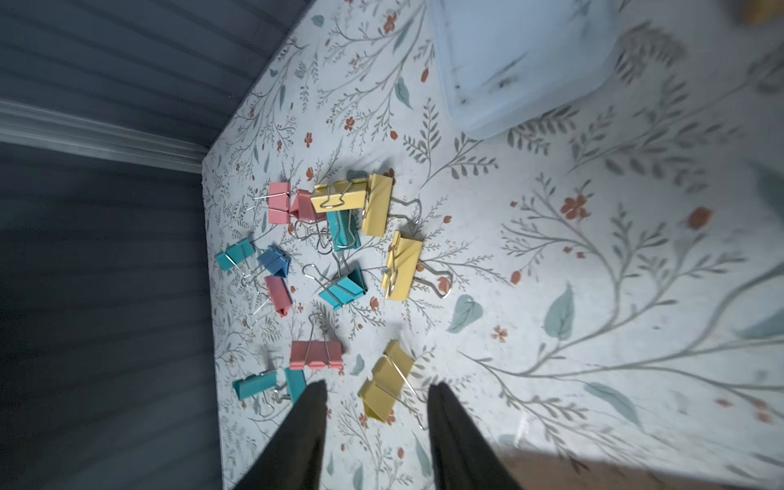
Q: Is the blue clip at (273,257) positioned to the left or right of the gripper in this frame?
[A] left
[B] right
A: A
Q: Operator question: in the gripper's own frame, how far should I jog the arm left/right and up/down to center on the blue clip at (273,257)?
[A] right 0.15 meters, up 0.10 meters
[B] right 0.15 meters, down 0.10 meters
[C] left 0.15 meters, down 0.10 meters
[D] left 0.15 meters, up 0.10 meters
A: C
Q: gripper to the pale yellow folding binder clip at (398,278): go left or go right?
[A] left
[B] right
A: B
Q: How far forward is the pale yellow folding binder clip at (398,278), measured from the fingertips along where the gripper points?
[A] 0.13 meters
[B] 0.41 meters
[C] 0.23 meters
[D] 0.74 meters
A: A
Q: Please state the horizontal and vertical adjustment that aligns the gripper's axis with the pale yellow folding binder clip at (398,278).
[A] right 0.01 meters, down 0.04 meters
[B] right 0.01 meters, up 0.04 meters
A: A
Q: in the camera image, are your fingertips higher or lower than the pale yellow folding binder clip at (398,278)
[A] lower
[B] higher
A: A
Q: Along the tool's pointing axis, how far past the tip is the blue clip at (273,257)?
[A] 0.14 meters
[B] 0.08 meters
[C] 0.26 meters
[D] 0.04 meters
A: C
